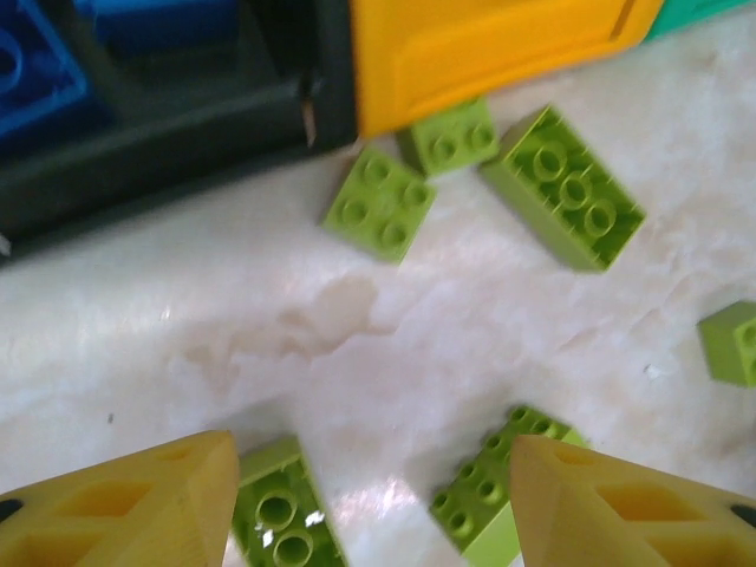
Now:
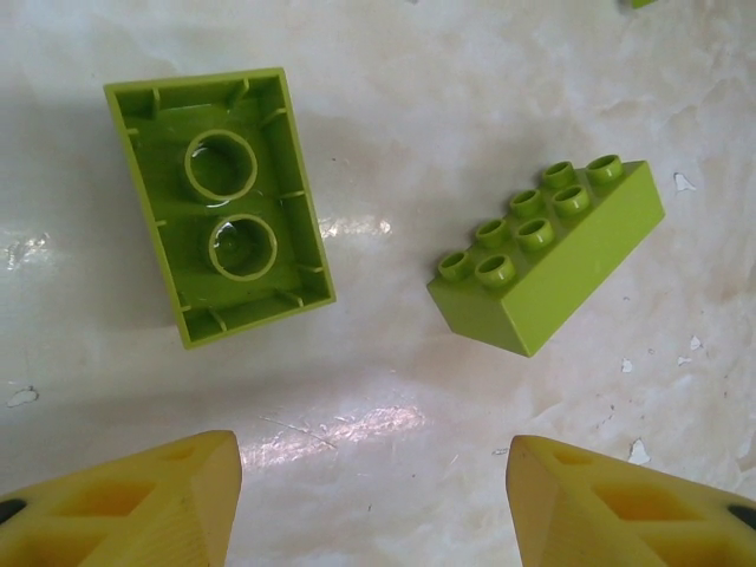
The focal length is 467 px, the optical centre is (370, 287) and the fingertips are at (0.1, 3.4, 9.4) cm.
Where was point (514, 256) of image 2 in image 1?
[475, 510]
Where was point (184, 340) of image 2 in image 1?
out of view
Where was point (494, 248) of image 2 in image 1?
[461, 503]
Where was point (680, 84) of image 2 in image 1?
[638, 298]
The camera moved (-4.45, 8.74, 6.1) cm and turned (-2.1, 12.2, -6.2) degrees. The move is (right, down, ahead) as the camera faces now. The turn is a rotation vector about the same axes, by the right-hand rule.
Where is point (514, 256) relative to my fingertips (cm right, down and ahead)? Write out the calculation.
Same point in image 1: (475, 510)
Lens distortion: small
Corrected for the turn = (475, 510) rotated by (2.1, -12.2, 6.2) degrees = (350, 490)
Parallax in y = 490 - 256 = 234 px
Pixels from centre = 490 - 287 = 203 px
Depth = (focal length * move down - pixels from centre * move ahead) / parallax = (467 * 8.74 - 203 * 6.1) / 234 = (4081.58 - 1238.3) / 234 = 2843.28 / 234 = 12.2 cm
Right of the camera = (x - centre x) * depth / focal length = (514 - 370) * 12.2 / 467 = 3.8 cm
Down from the camera = (y - centre y) * depth / focal length = (256 - 287) * 12.2 / 467 = -0.8 cm
Offset = (right, down, depth) - fingertips = (3.8, -0.8, 12.2) - (0.1, 3.4, 9.4) = (3.7, -4.2, 2.8) cm
Between the fingers? no
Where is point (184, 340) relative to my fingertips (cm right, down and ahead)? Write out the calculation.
Same point in image 1: out of view, so can't triangulate
Depth by eye ≈ 8.7 cm
Right of the camera = (x - centre x) * depth / focal length = (184 - 370) * 8.7 / 467 = -3.5 cm
Down from the camera = (y - centre y) * depth / focal length = (340 - 287) * 8.7 / 467 = 1.0 cm
Offset = (right, down, depth) - fingertips = (-3.5, 1.0, 8.7) - (0.1, 3.4, 9.4) = (-3.6, -2.4, -0.7) cm
Between the fingers? no
